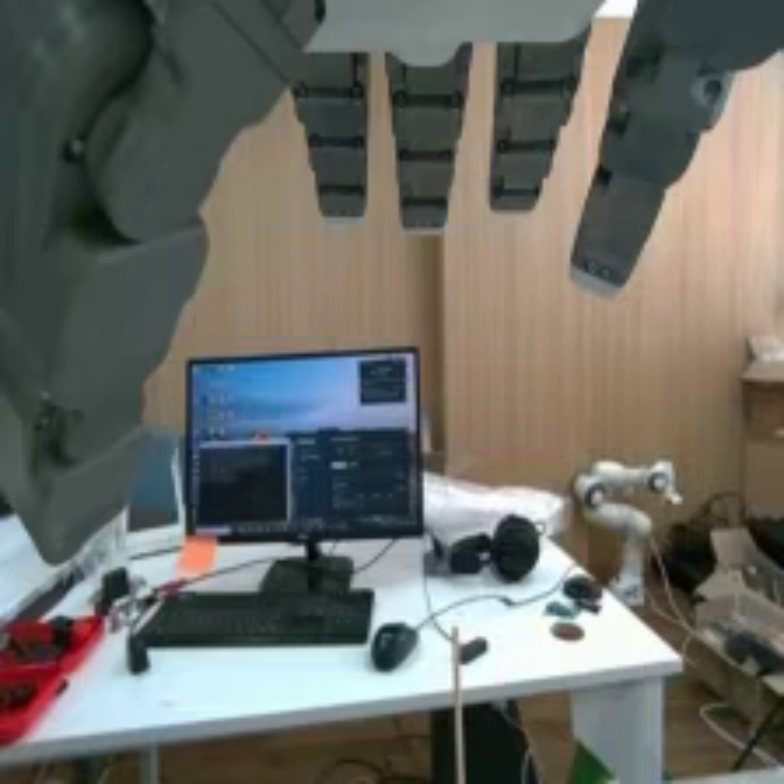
The maximum extent of the monitor at (x=309, y=449) is roughly 53.5 cm.
As far as I can tell, the mouse at (x=393, y=642) is 80.7 cm from the camera.
The monitor at (x=309, y=449) is at a depth of 109.9 cm.
